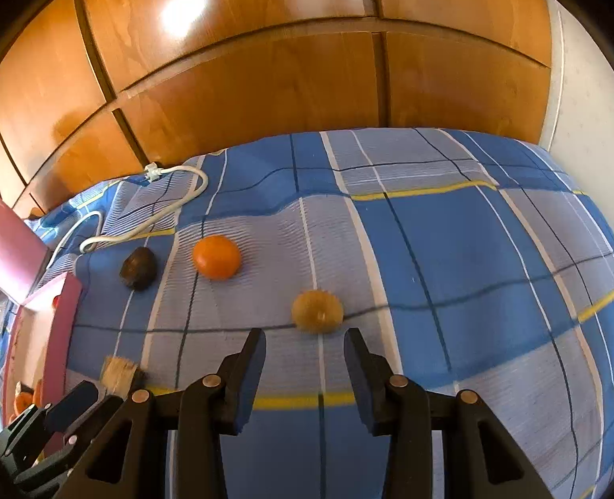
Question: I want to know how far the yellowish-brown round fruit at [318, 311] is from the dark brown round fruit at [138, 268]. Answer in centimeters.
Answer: Roughly 16.1 cm

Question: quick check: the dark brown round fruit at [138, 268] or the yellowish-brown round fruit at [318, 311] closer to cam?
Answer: The yellowish-brown round fruit

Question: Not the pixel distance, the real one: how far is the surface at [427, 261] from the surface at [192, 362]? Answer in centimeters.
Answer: Roughly 17.1 cm

